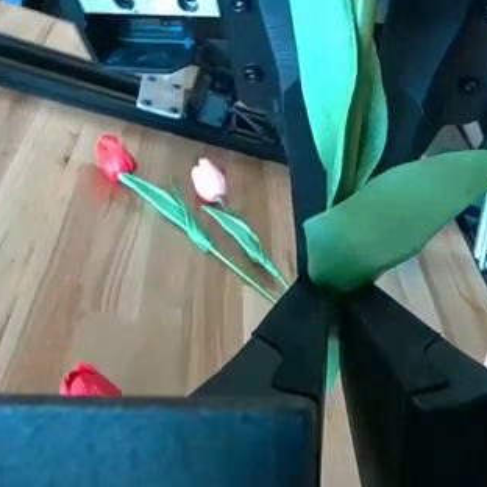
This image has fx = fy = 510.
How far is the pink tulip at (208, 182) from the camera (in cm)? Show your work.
True size ≈ 4.2 cm
Edge pixels: (194, 168), (222, 196)
Size in pixels = √((222 - 194)² + (196 - 168)²) = 40 px
Depth = focal length × true size / size in pixels = 510 × 4.2 / 40 = 53.5 cm
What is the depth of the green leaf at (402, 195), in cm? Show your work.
True size ≈ 1.5 cm
Edge pixels: (387, 171), (428, 237)
Size in pixels = √((428 - 387)² + (237 - 171)²) = 78 px
Depth = focal length × true size / size in pixels = 510 × 1.5 / 78 = 9.8 cm
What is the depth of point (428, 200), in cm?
9.8
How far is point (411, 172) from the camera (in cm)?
9.8
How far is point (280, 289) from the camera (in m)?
0.480
